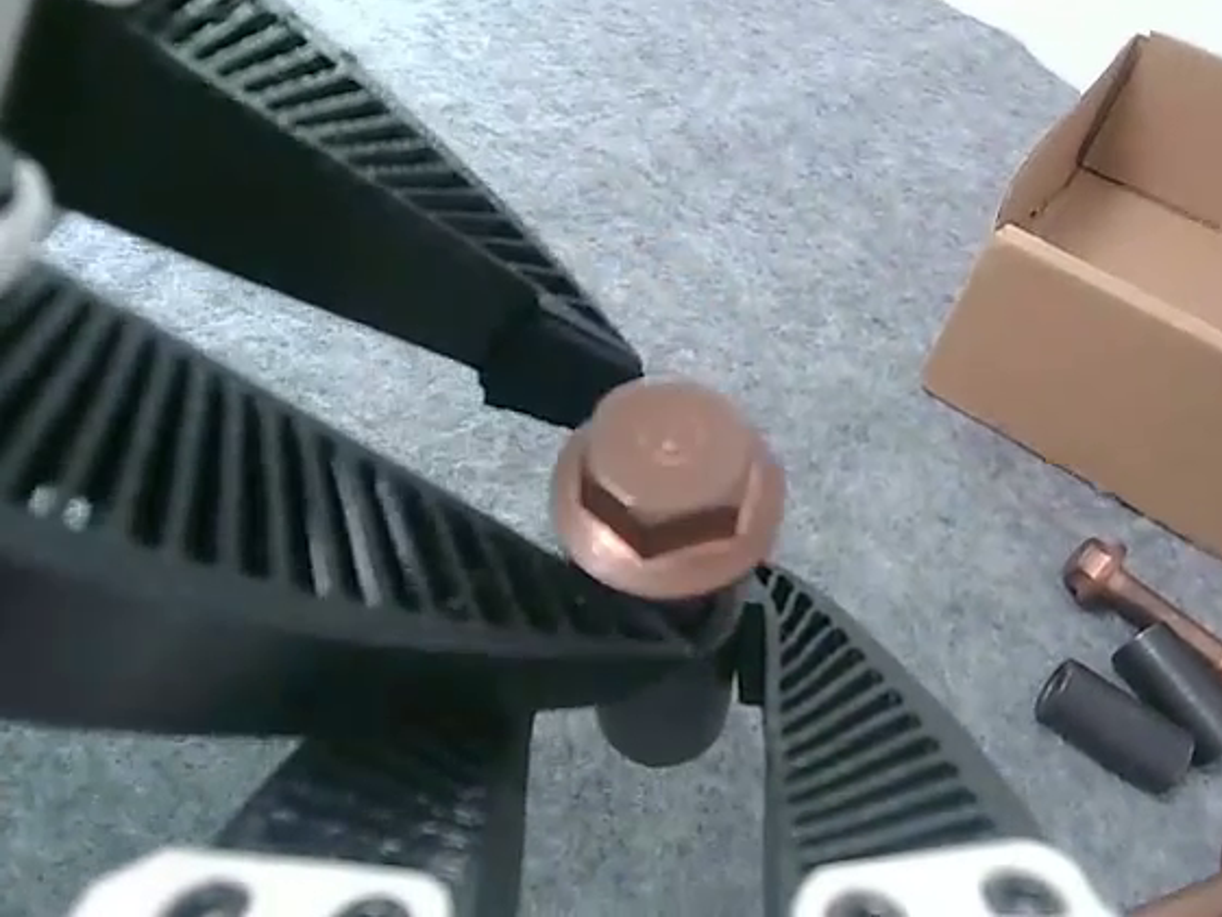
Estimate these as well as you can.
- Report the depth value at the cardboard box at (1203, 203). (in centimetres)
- approximately 42.6 centimetres
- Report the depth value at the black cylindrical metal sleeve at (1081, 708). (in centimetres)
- approximately 24.4 centimetres
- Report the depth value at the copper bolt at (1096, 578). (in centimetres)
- approximately 27.3 centimetres
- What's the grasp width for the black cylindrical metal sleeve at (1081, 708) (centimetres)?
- approximately 1.8 centimetres
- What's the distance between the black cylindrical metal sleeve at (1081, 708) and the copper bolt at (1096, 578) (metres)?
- approximately 0.043 metres
